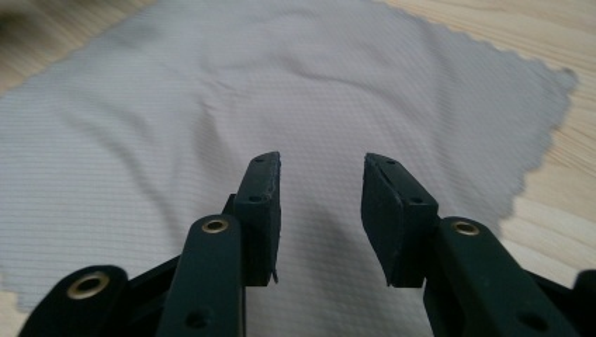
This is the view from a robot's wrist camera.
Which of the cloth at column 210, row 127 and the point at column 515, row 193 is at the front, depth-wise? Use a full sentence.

From the camera's viewpoint, the closer of the cloth at column 210, row 127 and the point at column 515, row 193 is the point at column 515, row 193.

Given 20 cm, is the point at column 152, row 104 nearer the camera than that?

Yes

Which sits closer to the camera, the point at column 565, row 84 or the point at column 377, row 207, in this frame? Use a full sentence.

Looking at the point at column 565, row 84 and the point at column 377, row 207, what sits nearer the lens is the point at column 377, row 207.

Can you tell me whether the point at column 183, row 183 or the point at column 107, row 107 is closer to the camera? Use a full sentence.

Between the point at column 183, row 183 and the point at column 107, row 107, the one that comes first in depth is the point at column 183, row 183.

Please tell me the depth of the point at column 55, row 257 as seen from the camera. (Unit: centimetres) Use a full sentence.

Along the camera's viewing axis, the point at column 55, row 257 is 12.5 cm out.

